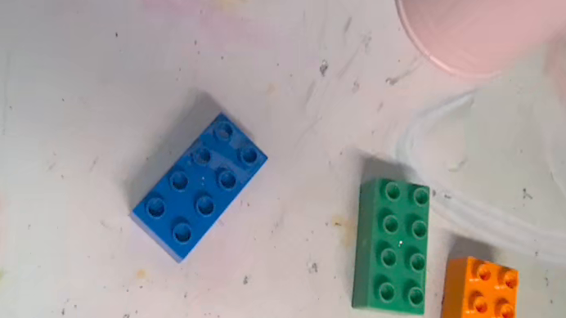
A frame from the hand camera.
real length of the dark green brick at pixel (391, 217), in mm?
64 mm
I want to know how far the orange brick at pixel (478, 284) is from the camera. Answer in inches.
12 in
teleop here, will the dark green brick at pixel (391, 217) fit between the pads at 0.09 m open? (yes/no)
Yes
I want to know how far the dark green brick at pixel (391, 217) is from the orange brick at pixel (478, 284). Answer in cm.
6 cm
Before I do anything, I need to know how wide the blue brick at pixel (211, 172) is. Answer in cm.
3 cm
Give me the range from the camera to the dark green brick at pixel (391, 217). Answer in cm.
29 cm
